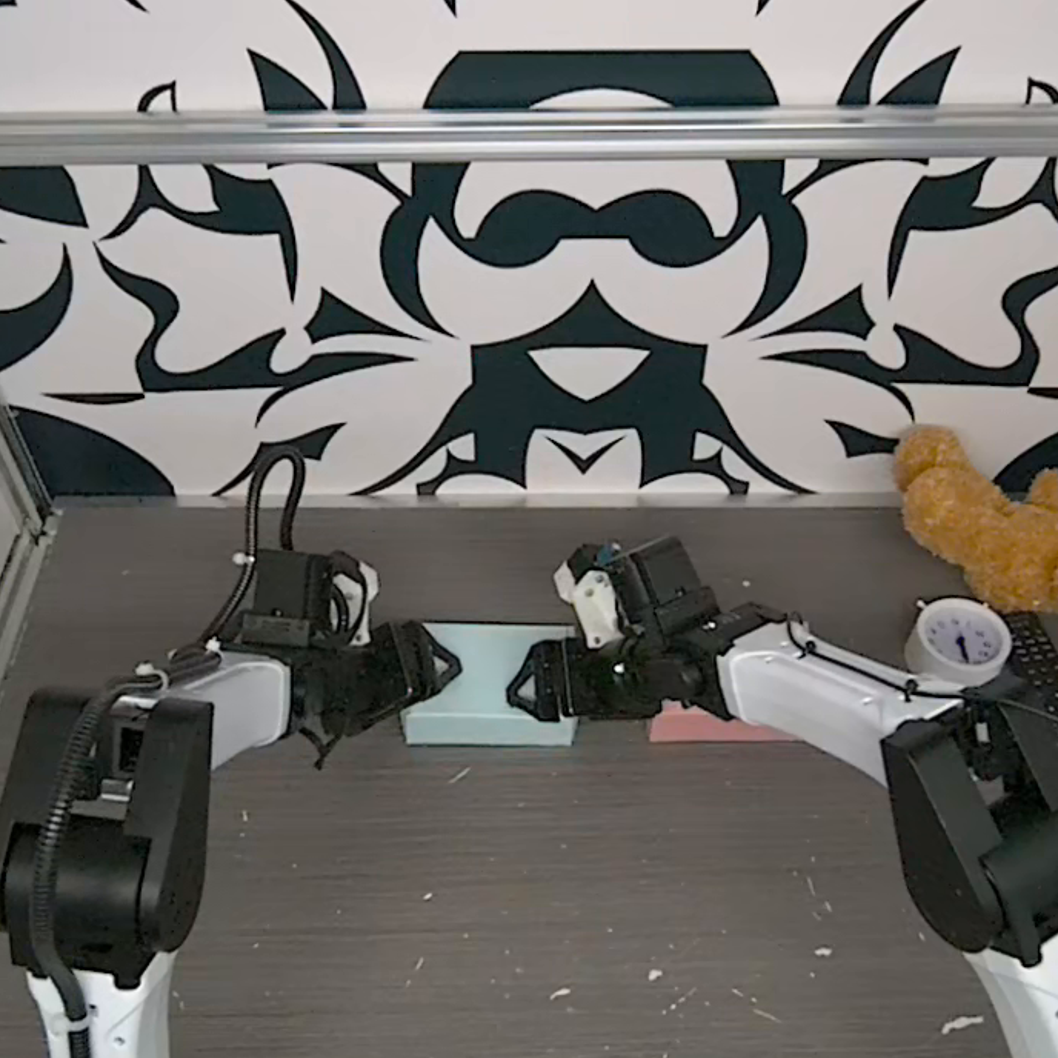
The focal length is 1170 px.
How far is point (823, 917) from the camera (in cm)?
94.9
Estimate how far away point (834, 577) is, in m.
1.181
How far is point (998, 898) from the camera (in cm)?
60.6
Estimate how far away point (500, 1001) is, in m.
0.901
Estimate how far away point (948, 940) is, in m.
0.645
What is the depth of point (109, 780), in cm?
62.7
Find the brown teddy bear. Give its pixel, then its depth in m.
(1041, 549), 1.088 m
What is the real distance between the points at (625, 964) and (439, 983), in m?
0.147
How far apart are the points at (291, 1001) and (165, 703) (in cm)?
39.4
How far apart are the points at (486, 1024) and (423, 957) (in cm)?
7.4
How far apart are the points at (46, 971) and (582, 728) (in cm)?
54.9
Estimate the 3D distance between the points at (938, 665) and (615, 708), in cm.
33.3
